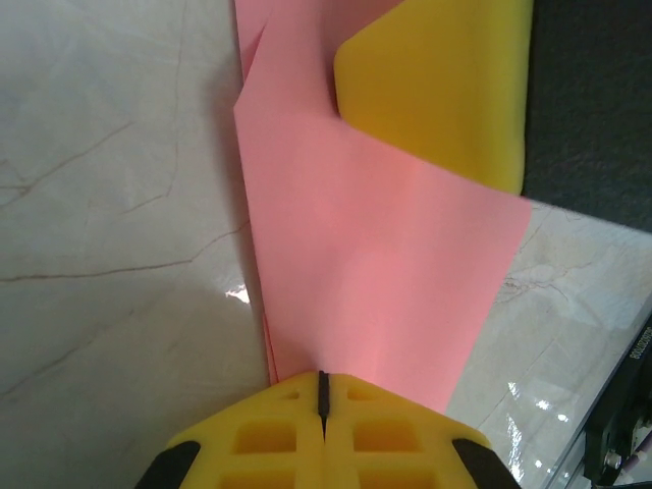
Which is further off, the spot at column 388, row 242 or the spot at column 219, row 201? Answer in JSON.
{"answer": "spot at column 388, row 242"}
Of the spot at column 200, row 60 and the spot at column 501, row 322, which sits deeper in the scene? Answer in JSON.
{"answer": "spot at column 501, row 322"}
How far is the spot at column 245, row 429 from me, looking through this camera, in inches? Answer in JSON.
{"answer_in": 2.7}
